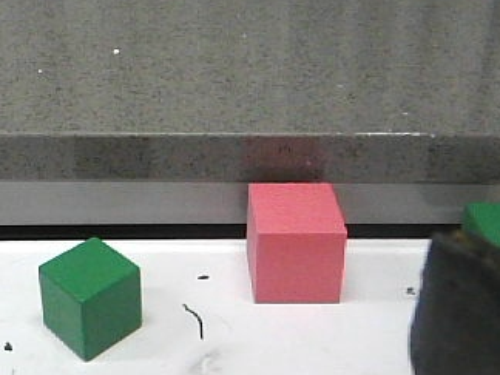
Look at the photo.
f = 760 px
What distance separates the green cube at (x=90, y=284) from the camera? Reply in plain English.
In camera coordinates, the green cube at (x=90, y=284) has a depth of 0.472 m.
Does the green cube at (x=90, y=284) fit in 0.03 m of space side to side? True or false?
false
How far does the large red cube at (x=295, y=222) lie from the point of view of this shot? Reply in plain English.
The depth of the large red cube at (x=295, y=222) is 0.509 m.
